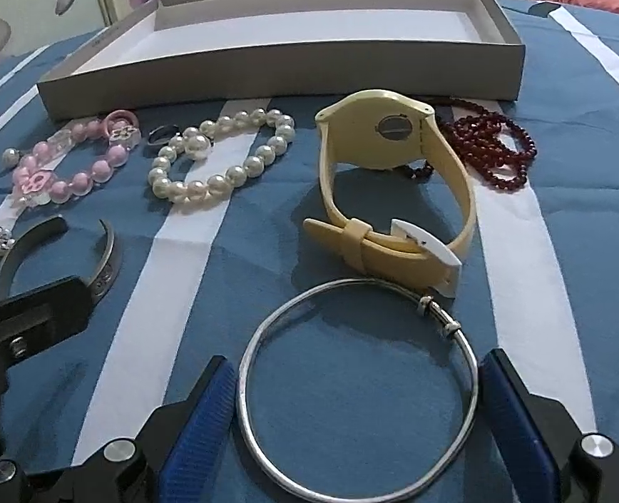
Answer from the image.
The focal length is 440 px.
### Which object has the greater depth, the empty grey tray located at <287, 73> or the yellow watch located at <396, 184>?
the empty grey tray

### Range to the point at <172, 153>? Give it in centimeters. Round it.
21 centimeters

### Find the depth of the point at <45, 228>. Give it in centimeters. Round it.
19 centimeters

